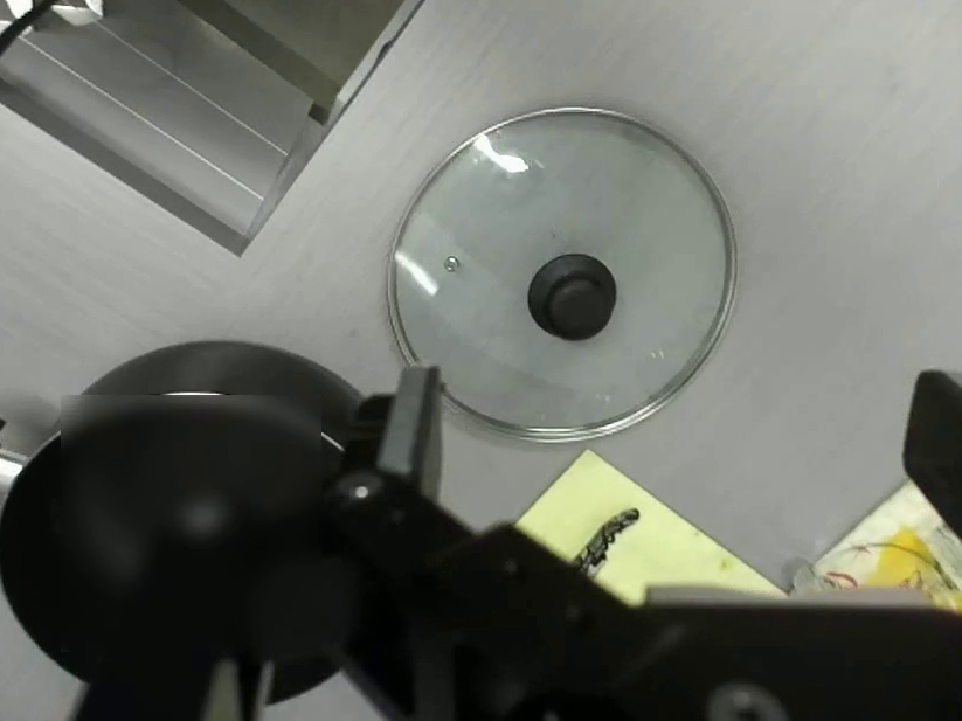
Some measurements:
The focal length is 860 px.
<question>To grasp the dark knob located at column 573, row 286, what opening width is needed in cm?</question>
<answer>5.7 cm</answer>
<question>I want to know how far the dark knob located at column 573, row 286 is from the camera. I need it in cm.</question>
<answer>55.0 cm</answer>
